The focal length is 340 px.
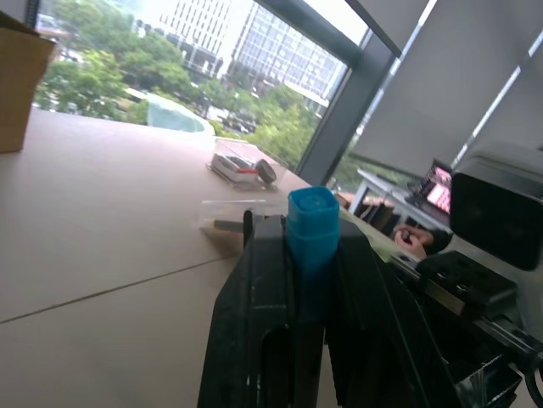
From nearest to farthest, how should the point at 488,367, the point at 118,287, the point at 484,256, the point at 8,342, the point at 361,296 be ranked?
the point at 361,296, the point at 488,367, the point at 484,256, the point at 8,342, the point at 118,287

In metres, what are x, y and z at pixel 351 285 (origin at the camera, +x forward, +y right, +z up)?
(0.065, 0.015, -0.015)

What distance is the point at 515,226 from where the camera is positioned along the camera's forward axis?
0.441 ft

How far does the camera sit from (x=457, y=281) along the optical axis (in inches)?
5.52

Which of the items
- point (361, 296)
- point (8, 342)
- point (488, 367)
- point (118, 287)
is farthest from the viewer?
point (118, 287)

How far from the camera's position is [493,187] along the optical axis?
0.13 m

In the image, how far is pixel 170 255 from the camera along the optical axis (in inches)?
13.46

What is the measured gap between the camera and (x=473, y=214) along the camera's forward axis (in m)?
0.14

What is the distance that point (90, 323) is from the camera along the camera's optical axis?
0.23 meters

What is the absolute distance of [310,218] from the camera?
6.8 centimetres

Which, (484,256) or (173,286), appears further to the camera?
(173,286)

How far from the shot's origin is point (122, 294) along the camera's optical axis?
27.1 centimetres

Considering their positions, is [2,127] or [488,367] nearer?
[488,367]

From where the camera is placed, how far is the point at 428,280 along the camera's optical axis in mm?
141

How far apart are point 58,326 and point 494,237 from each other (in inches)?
10.24

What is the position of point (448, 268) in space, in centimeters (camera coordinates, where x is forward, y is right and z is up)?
(14.6, 7.7, -2.7)

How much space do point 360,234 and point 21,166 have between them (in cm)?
41.1

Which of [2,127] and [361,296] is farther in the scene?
[2,127]

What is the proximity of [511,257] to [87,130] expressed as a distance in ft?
1.81

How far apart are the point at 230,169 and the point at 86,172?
0.759 feet

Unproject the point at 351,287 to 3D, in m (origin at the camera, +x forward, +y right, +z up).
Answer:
(0.065, 0.015, -0.016)

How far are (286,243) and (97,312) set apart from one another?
227mm

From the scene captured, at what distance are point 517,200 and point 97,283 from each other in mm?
283
